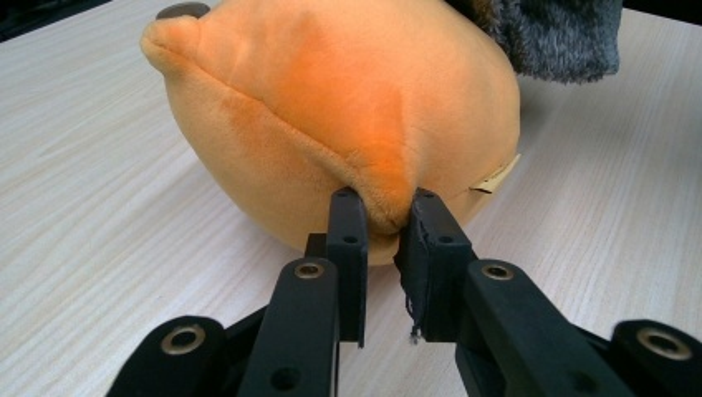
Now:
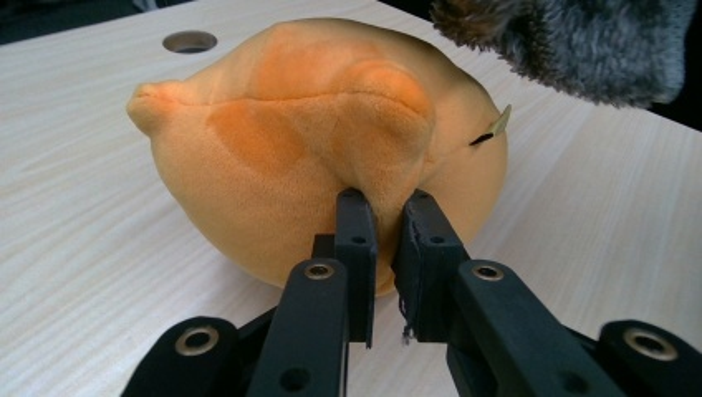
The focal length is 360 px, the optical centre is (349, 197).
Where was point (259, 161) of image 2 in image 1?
[254, 97]
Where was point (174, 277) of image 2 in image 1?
[194, 238]
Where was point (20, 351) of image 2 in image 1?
[61, 317]
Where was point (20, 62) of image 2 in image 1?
[24, 54]
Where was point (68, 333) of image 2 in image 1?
[101, 298]
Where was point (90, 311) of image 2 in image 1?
[118, 277]
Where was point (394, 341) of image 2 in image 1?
hidden
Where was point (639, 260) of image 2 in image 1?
[678, 178]
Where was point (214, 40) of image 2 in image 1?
[208, 9]
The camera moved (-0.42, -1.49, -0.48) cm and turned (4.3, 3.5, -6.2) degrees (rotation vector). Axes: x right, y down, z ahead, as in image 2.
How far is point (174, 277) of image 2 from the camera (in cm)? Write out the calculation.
In image 1: (194, 238)
Lens distortion: small
Without the rotation = (194, 238) rotated by (-4.3, -3.5, 6.2) degrees = (160, 248)
Parallax in y = 248 - 277 = -29 px
Pixels from centre = 248 - 197 = 51 px
Depth = (focal length * move down - pixels from centre * move ahead) / parallax = (360 * (-1.49) - 51 * (-0.48)) / (-29) = (-536.4 - (-24.48)) / (-29) = -511.92 / (-29) = 17.7 cm
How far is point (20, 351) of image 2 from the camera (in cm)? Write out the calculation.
In image 1: (61, 317)
Lens distortion: small
Without the rotation = (61, 317) rotated by (-4.3, -3.5, 6.2) degrees = (1, 319)
Parallax in y = 319 - 351 = -32 px
Pixels from centre = 319 - 197 = 122 px
Depth = (focal length * move down - pixels from centre * move ahead) / parallax = (360 * (-1.49) - 122 * (-0.48)) / (-32) = (-536.4 - (-58.56)) / (-32) = -477.84 / (-32) = 14.9 cm
